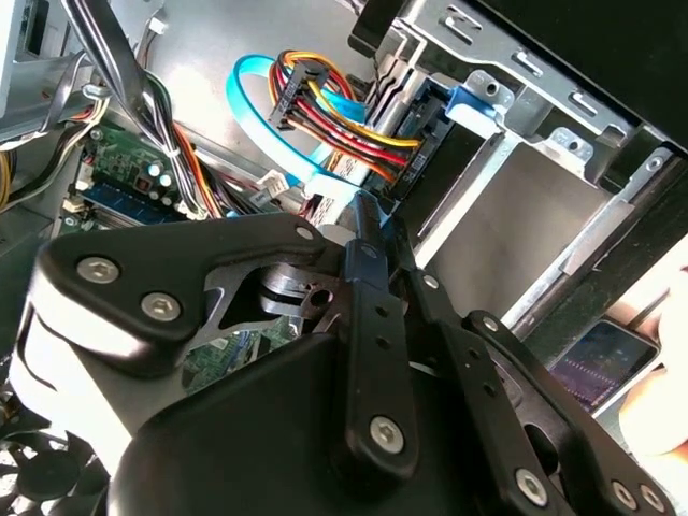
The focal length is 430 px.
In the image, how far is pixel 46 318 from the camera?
69 millimetres

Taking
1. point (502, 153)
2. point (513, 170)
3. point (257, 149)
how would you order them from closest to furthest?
point (502, 153), point (513, 170), point (257, 149)

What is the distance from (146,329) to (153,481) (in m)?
0.023

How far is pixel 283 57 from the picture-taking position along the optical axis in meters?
0.150

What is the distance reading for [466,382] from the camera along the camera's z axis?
8.4 cm

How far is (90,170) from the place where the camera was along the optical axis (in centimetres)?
29.3

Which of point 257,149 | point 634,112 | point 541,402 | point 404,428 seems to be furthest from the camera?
point 257,149

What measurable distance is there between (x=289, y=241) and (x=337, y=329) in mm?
27

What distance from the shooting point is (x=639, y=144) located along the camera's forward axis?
0.437 ft

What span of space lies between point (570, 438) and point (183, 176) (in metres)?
0.220

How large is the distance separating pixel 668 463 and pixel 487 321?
1.903 ft

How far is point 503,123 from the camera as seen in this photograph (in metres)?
0.141

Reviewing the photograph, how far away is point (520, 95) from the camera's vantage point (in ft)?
0.454

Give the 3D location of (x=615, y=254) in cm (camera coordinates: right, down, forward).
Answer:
(9.4, 0.0, 14.5)

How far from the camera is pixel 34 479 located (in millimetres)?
294

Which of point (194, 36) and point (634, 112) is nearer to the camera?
point (634, 112)

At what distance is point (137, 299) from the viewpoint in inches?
2.77

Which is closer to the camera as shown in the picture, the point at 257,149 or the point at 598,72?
the point at 598,72

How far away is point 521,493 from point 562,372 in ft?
1.226

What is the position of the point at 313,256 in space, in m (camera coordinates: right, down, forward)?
(-0.008, 0.000, 0.109)

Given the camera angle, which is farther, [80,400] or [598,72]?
[598,72]

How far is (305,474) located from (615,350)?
0.406 metres

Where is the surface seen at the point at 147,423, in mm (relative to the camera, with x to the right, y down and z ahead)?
(-28, 24, 60)
